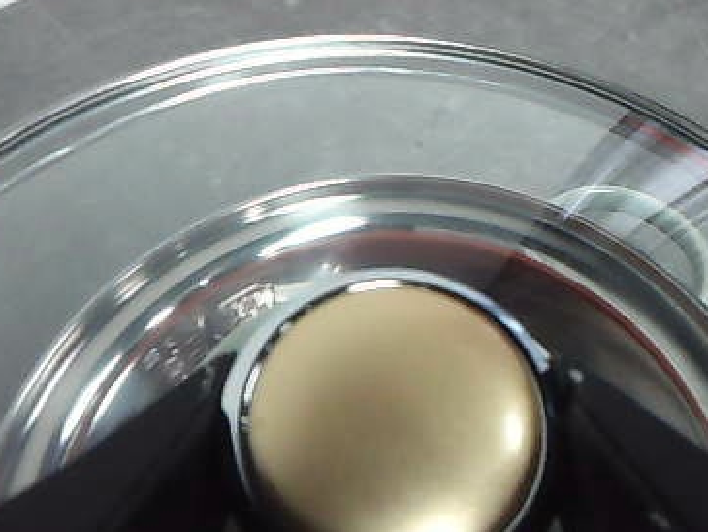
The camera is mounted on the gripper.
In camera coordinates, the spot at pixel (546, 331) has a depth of 7.3 inches.
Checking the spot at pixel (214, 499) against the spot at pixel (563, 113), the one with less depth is the spot at pixel (214, 499).
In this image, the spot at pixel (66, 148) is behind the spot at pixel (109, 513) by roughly 4.2 inches.
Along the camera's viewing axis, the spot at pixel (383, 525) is 3.9 inches out.
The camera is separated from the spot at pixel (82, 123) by 7.8 inches.
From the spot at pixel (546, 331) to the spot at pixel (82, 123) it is 4.4 inches.
